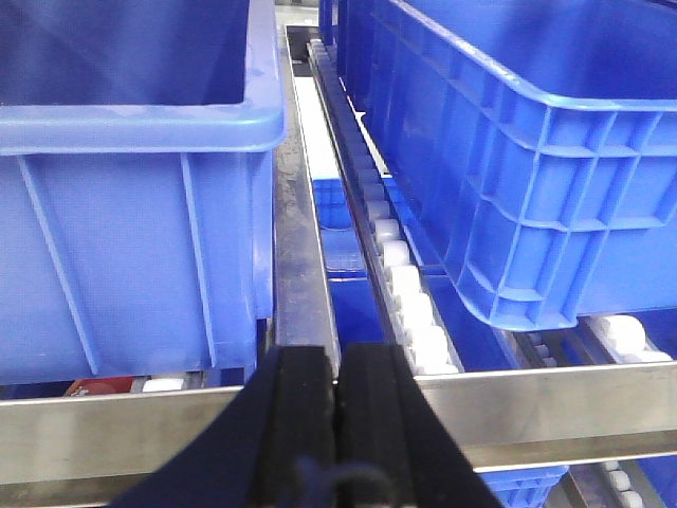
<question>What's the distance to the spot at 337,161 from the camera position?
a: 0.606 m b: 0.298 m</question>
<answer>a: 0.606 m</answer>
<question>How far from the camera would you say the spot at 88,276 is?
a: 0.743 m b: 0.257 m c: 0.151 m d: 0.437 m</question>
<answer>b: 0.257 m</answer>
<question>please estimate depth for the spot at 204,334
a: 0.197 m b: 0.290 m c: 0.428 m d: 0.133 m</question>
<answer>b: 0.290 m</answer>
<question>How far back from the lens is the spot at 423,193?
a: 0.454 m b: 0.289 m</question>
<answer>a: 0.454 m</answer>
